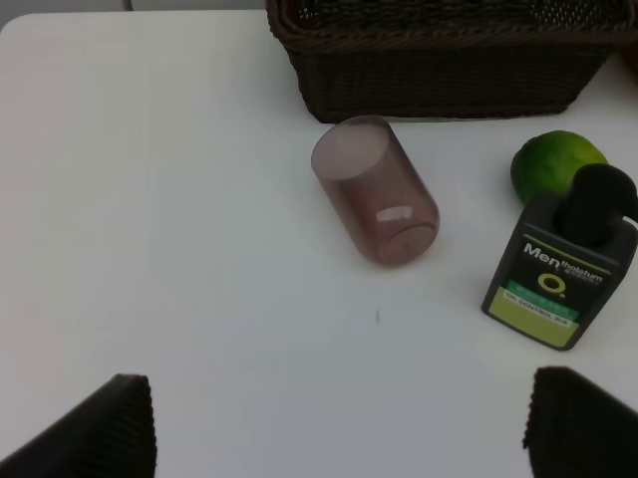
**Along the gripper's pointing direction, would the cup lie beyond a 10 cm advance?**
yes

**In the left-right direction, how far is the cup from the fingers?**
3.4 cm to the right

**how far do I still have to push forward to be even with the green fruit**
32.5 cm

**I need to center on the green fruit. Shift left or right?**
right

